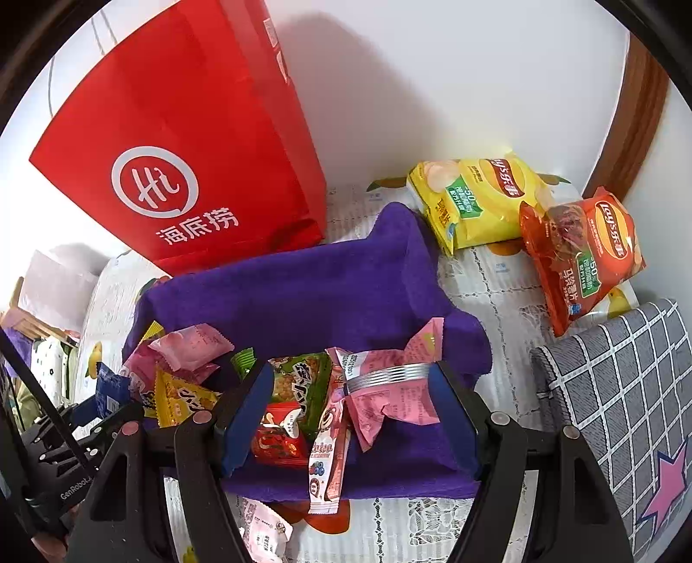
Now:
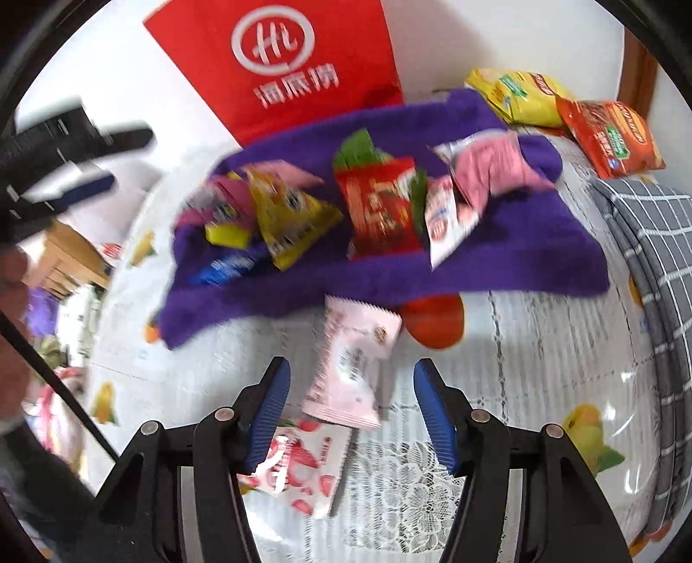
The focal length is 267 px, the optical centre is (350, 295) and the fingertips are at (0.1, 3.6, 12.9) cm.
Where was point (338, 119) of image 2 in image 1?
[245, 266]
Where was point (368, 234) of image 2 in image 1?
[264, 455]
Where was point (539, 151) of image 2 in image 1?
[466, 347]
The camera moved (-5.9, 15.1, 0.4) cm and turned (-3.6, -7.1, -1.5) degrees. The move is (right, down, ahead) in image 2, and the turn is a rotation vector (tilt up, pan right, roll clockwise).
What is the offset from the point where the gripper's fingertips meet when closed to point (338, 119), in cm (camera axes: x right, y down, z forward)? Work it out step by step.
In image 1: (245, 266)
Lens distortion: too large to triangulate
Estimated depth: about 25.2 cm
Right of the camera: about -1.3 cm
Down from the camera: about -19.7 cm
From the fingertips = (right, down, depth) - fingertips = (-1.3, -19.7, 25.2) - (0.1, 3.6, 12.9) = (-1.4, -23.3, 12.3) cm
Between the fingers? no
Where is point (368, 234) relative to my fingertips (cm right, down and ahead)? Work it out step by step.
In image 1: (264, 455)
Lens distortion: too large to triangulate
Estimated depth: about 17.8 cm
Right of the camera = (x - centre x) * depth / focal length = (368 - 350) * 17.8 / 267 = 1.2 cm
Down from the camera = (y - centre y) * depth / focal length = (234 - 295) * 17.8 / 267 = -4.1 cm
From the fingertips = (right, down, depth) - fingertips = (1.2, -4.1, 17.8) - (0.1, 3.6, 12.9) = (1.1, -7.7, 4.9) cm
Between the fingers? no
